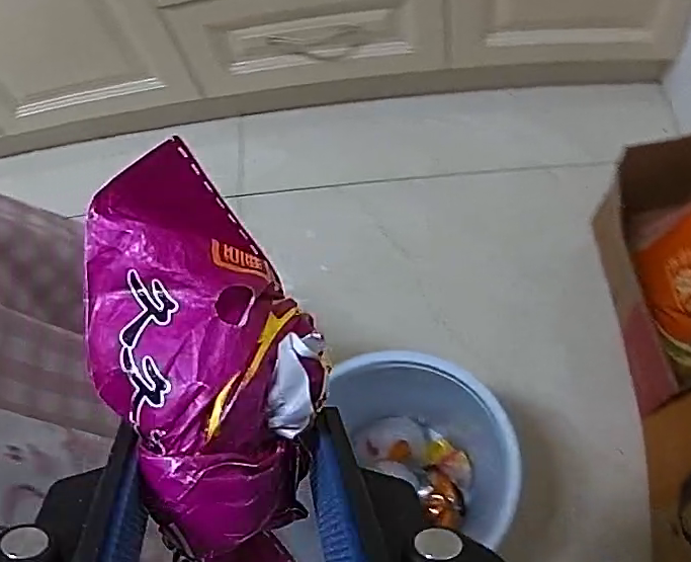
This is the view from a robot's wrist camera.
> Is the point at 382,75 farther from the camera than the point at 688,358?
yes
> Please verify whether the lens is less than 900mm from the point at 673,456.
yes
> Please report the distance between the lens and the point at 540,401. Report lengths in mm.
845mm
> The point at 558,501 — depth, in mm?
789mm
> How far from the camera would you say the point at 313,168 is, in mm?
1023mm
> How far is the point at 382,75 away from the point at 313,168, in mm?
193mm
